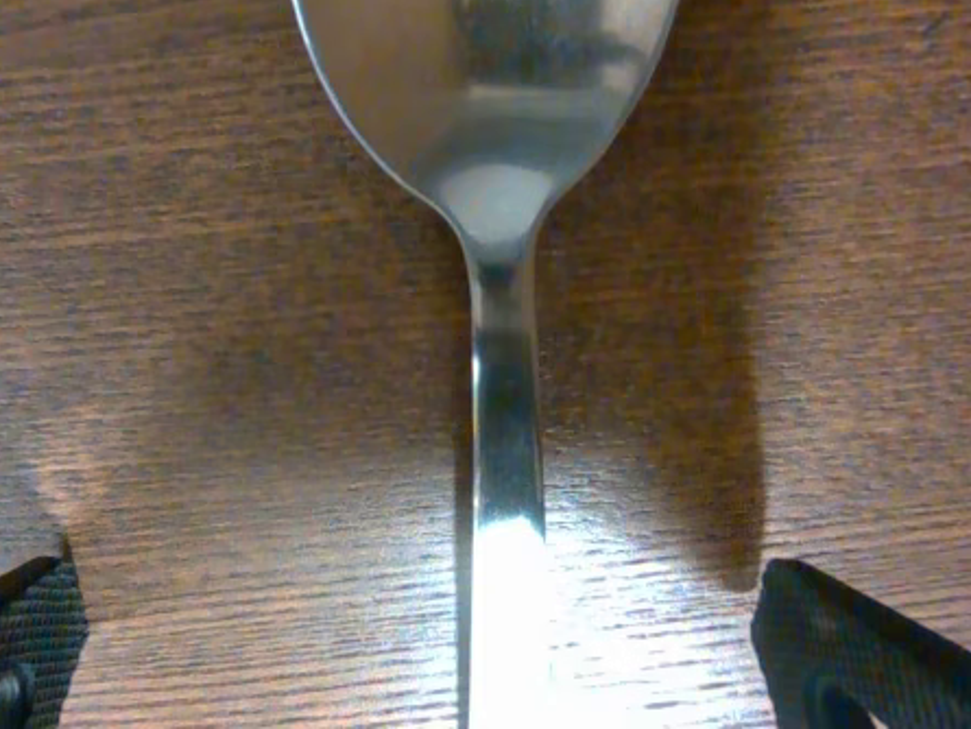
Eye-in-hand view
The shiny metal spoon is at a depth of 72 mm.
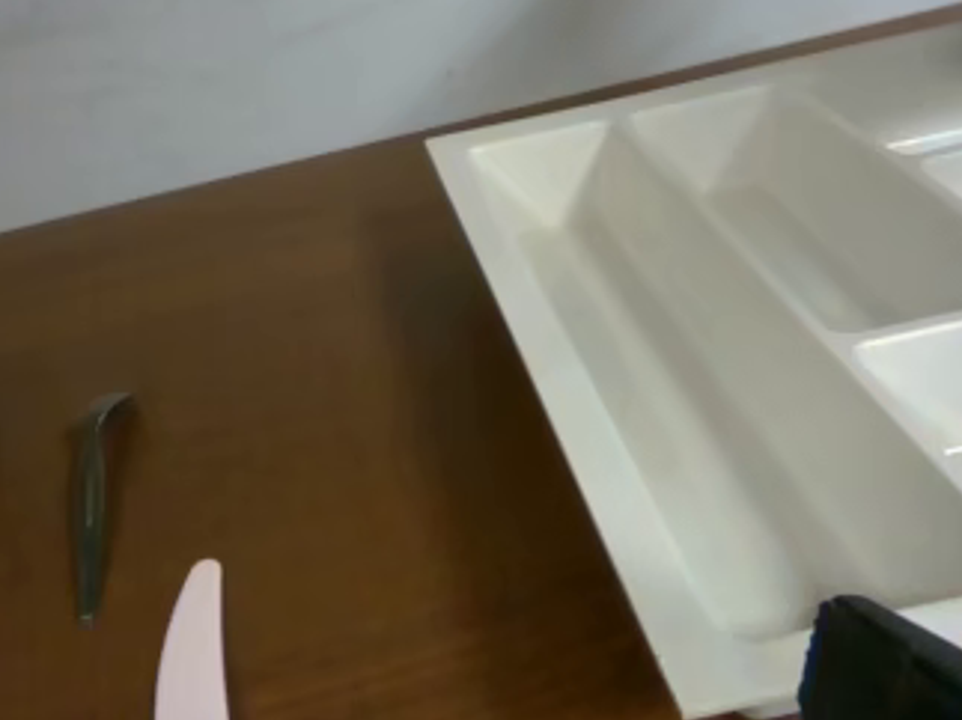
The pale plastic knife is at a depth of 291 mm.
